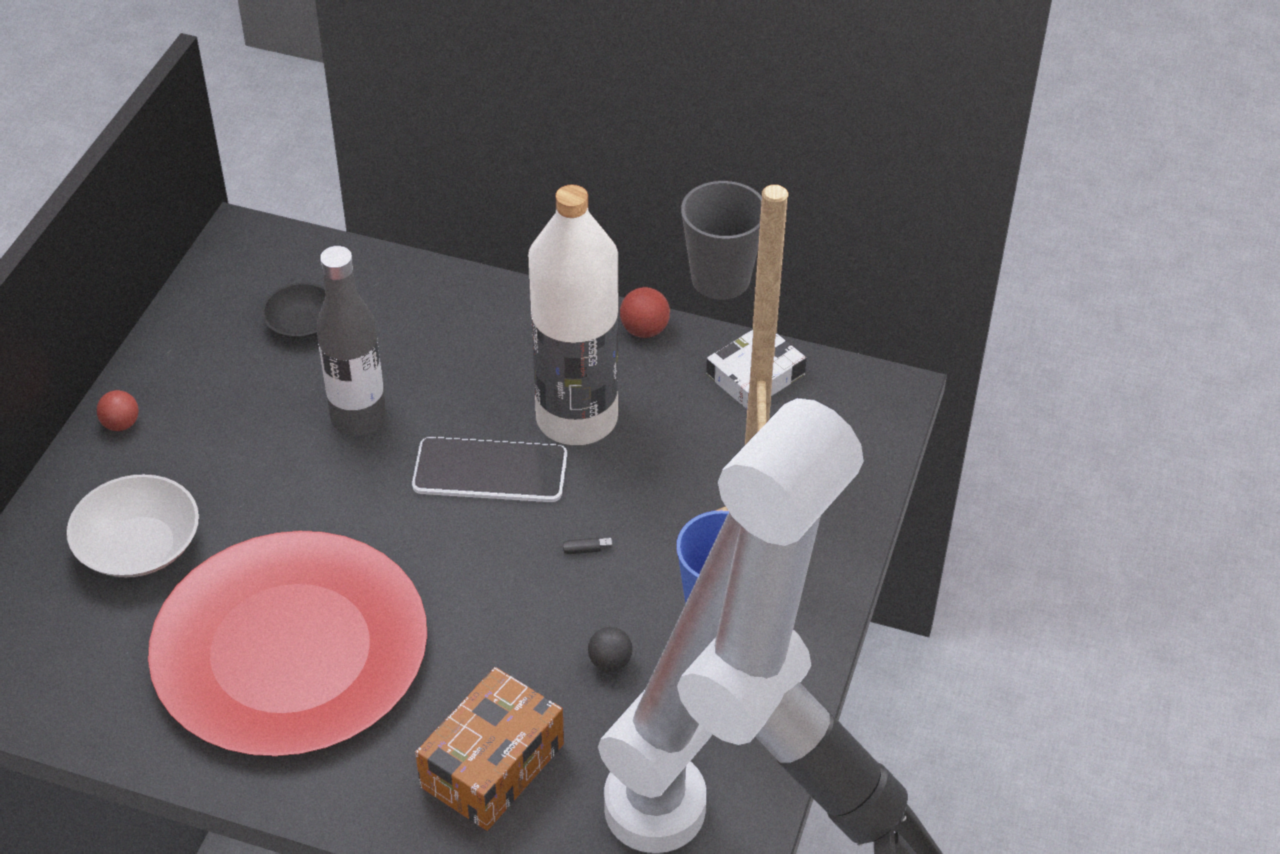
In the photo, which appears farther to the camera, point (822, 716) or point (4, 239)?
point (4, 239)

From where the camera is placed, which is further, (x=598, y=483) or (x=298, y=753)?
(x=598, y=483)

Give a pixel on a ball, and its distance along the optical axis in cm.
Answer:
[644, 312], 221.3 cm

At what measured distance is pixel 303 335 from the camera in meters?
2.220

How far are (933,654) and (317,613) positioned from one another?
1327mm

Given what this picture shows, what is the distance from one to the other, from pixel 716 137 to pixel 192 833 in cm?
119.6

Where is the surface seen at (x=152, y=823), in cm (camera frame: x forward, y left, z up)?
(265.1, 63.7, -51.8)

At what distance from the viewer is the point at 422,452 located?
2.126 m

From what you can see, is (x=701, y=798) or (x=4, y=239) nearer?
(x=701, y=798)

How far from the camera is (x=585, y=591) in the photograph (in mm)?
2015

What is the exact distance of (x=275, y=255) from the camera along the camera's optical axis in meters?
2.339

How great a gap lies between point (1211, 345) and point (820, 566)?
1702 mm

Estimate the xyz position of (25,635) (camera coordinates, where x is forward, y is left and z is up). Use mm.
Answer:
(1974, 598, -203)

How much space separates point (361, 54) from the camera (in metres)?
2.604

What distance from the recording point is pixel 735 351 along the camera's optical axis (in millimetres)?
2202

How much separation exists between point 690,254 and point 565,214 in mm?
126

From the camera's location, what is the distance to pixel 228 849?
2.832 metres

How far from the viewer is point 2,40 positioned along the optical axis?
4062 millimetres
